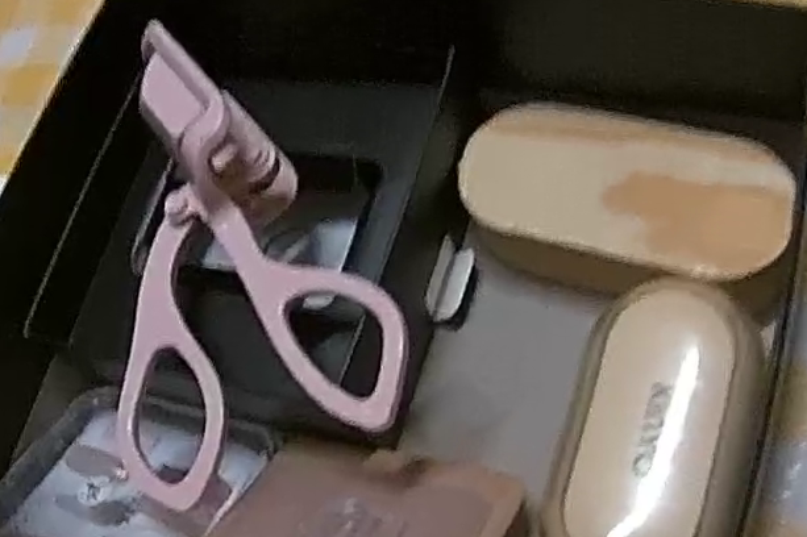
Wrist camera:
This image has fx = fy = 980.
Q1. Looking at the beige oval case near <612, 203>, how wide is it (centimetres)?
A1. 4.5cm

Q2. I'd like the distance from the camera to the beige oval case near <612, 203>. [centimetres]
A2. 23.0cm

